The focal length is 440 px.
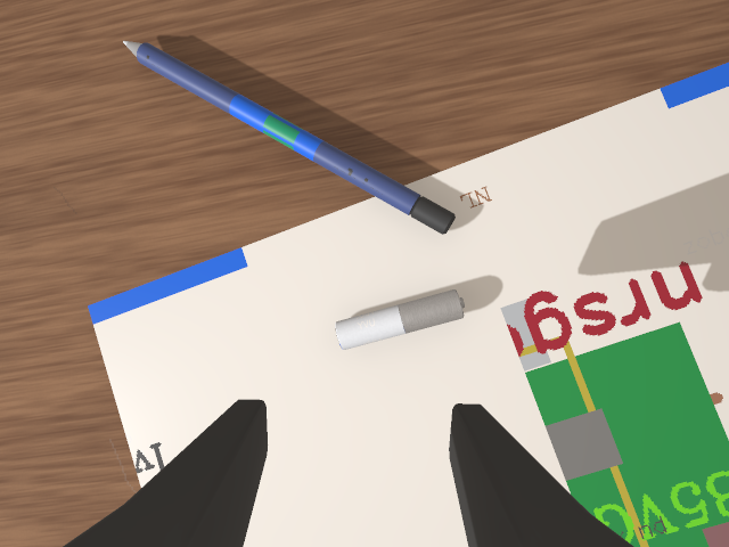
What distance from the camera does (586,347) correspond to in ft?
0.499

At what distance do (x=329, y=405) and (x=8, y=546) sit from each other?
146mm

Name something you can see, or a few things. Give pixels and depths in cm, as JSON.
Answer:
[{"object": "battery", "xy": [400, 319], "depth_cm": 15.0}, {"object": "pen", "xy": [295, 137], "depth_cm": 16.0}]

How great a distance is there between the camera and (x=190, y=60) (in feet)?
0.585

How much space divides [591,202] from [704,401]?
7.6 cm

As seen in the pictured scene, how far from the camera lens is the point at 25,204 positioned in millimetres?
184

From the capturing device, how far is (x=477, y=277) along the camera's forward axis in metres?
0.158

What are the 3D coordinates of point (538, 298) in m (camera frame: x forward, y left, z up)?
(0.155, -0.061, -0.009)

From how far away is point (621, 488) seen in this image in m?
0.149

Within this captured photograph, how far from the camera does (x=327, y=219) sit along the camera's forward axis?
0.165 meters

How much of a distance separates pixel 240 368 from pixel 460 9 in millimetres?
159

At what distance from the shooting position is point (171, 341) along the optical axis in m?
0.171

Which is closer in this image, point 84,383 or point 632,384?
point 632,384

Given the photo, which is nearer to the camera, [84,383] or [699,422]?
[699,422]

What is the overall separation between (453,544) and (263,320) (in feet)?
0.343

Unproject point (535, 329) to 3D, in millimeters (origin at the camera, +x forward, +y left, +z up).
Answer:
(154, -60, -20)

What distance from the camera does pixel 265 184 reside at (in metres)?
0.172
